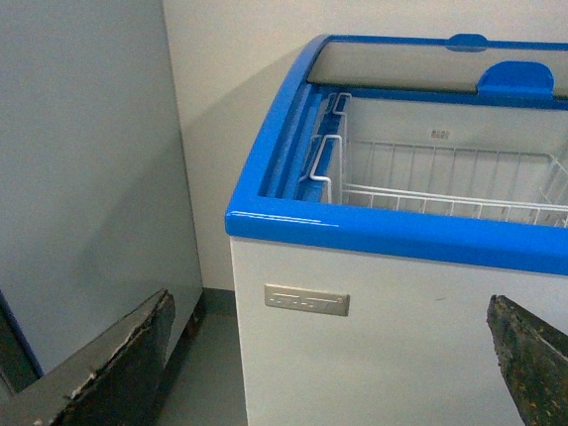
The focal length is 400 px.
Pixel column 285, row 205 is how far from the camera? ~12.2 in
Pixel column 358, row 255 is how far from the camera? ~11.9 in
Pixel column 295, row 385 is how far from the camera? ~15.5 in
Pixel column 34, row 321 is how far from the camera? ~21.6 in
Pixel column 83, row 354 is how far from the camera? ~2.9 in
